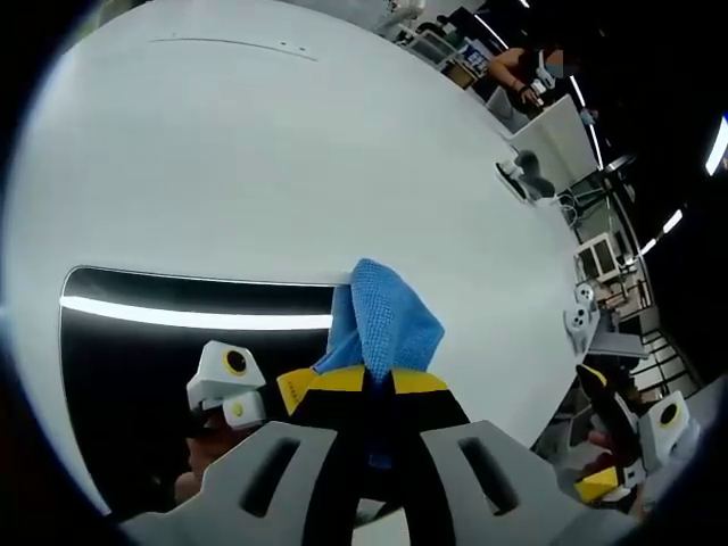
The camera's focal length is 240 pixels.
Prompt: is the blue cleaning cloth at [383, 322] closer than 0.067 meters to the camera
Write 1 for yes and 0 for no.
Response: 0

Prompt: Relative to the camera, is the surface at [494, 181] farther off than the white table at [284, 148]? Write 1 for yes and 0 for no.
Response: 1

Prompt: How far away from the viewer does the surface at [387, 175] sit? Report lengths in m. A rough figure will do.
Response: 0.22 meters.

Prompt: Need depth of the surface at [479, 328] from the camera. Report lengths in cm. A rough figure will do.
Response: 21 centimeters.

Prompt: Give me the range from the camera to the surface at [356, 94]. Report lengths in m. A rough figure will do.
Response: 0.27 meters.

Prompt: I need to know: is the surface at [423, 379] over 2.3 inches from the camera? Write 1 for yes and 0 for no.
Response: 1

